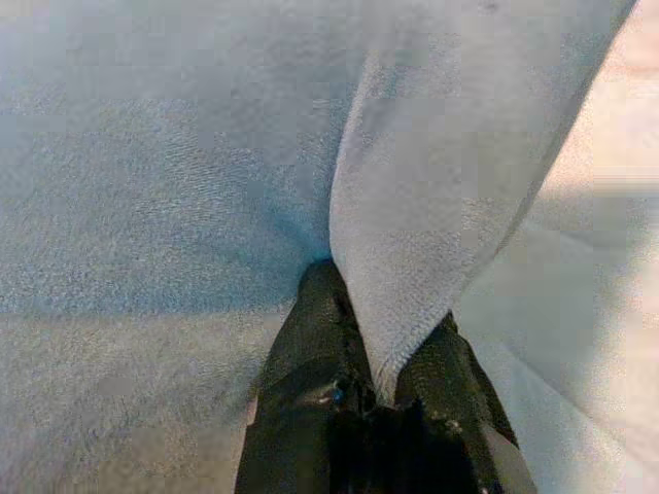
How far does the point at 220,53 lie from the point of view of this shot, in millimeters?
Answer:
85mm
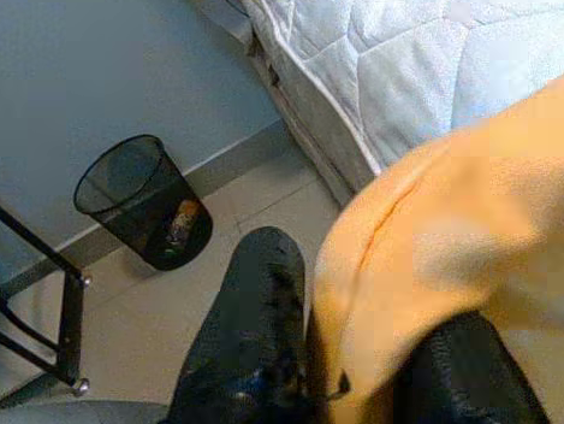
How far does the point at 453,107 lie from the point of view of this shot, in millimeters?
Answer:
303mm
